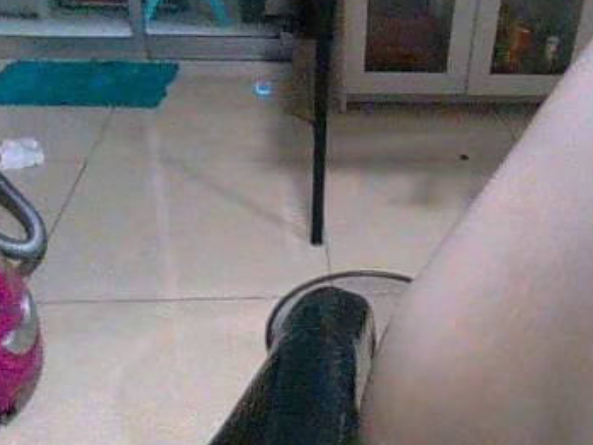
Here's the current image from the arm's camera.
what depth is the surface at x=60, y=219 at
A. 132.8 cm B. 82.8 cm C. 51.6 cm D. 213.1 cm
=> A. 132.8 cm
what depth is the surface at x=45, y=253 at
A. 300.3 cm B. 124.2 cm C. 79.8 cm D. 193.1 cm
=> B. 124.2 cm
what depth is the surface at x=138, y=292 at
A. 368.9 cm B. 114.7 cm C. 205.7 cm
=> B. 114.7 cm
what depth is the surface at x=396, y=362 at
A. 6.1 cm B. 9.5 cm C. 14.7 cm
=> A. 6.1 cm
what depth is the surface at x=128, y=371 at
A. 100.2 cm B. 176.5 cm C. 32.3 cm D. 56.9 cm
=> A. 100.2 cm
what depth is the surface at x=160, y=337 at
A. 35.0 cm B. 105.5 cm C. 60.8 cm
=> B. 105.5 cm
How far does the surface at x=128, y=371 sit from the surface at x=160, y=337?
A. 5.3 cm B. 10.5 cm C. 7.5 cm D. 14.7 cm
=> C. 7.5 cm
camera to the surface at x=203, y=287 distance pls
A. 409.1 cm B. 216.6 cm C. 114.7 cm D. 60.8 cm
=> C. 114.7 cm
